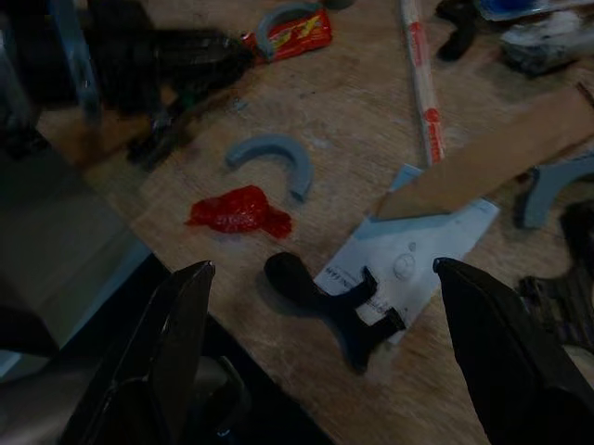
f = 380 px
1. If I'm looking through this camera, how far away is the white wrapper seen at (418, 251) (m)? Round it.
It's roughly 0.19 m from the lens.
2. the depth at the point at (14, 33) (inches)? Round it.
Maybe 8 in.
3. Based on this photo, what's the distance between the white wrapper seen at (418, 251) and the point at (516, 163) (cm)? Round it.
Just about 7 cm.
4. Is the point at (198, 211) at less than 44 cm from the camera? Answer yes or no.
yes
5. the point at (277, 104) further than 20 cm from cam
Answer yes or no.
yes
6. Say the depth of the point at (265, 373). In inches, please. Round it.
About 7 in from the camera.
